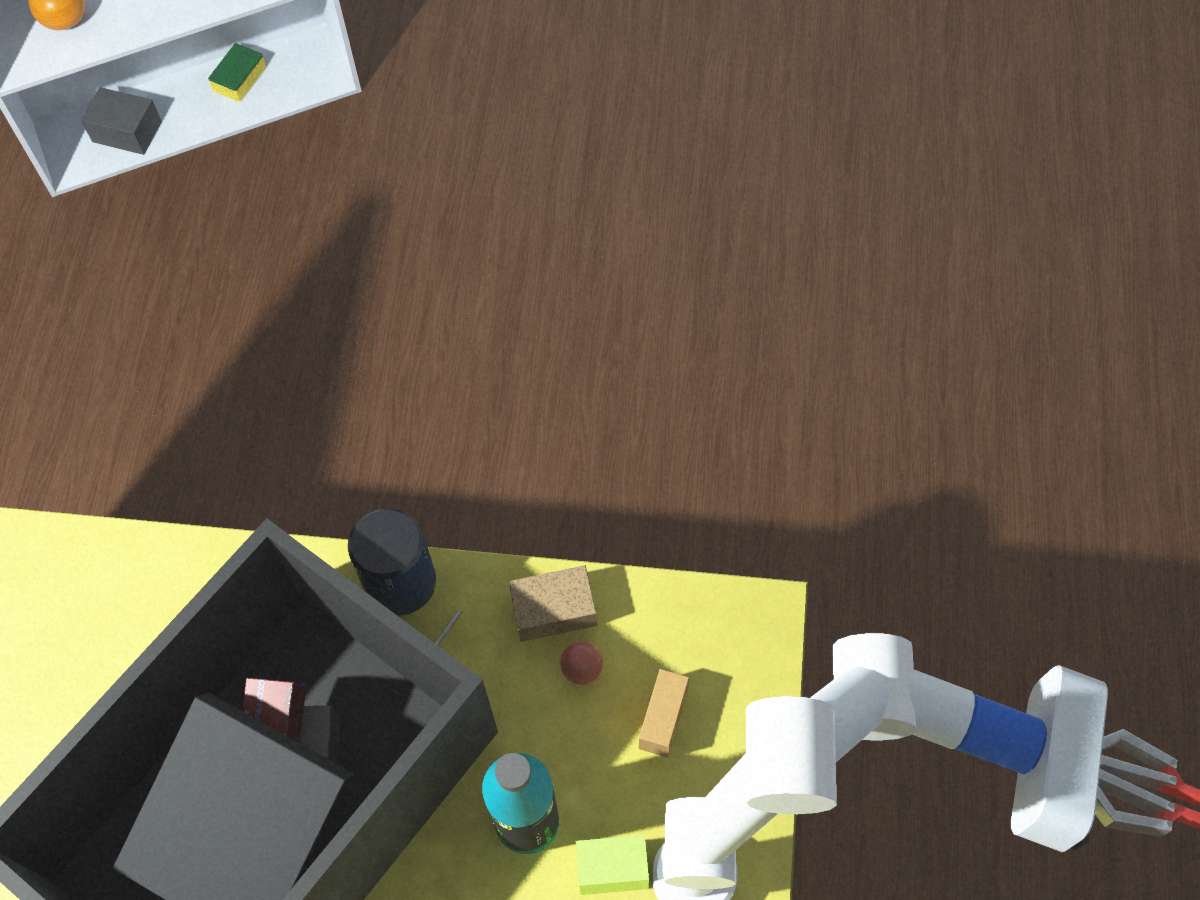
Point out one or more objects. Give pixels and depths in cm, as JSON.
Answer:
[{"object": "block", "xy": [612, 865], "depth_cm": 139.3}, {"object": "ball", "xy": [581, 663], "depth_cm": 148.5}]

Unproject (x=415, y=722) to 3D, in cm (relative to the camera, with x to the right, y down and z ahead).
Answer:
(-18.2, 26.9, 150.2)

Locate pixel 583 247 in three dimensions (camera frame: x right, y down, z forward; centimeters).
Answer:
(-2.8, -34.0, 256.2)

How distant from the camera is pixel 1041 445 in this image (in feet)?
7.812

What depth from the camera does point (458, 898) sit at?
1430 mm

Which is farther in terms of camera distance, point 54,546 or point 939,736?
point 54,546

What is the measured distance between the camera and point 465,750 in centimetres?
143.4

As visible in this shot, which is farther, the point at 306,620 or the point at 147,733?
the point at 306,620

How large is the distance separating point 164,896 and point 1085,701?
809mm

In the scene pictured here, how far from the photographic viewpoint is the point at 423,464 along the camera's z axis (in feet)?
7.839

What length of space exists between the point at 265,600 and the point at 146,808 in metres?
0.228

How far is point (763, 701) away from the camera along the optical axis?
1020mm

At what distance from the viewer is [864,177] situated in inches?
102.85

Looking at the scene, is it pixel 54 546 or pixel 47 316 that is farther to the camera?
pixel 47 316

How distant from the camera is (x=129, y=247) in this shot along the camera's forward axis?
258.1 centimetres

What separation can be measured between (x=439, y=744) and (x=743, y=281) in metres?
1.349

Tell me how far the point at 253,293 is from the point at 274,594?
1143mm

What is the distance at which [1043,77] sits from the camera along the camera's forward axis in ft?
8.855
